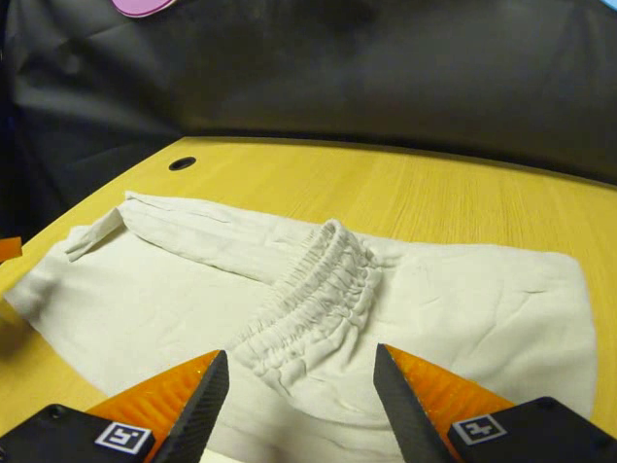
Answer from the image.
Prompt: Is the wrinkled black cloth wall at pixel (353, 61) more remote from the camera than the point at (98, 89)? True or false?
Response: false

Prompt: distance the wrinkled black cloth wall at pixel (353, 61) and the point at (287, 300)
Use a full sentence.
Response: The distance from the wrinkled black cloth wall at pixel (353, 61) to the point at (287, 300) is 399 millimetres.

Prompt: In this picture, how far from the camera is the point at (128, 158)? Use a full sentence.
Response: The camera is separated from the point at (128, 158) by 659 millimetres.

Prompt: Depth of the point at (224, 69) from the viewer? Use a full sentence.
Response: From the viewpoint of this photo, the point at (224, 69) is 467 millimetres away.

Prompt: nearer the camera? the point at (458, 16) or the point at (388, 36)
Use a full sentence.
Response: Of the point at (458, 16) and the point at (388, 36), the shallower in depth is the point at (458, 16).

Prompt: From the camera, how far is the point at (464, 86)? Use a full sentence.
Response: The image puts the point at (464, 86) at a depth of 357 millimetres.

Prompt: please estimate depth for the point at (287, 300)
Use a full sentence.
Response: From the lens, the point at (287, 300) is about 200 millimetres away.

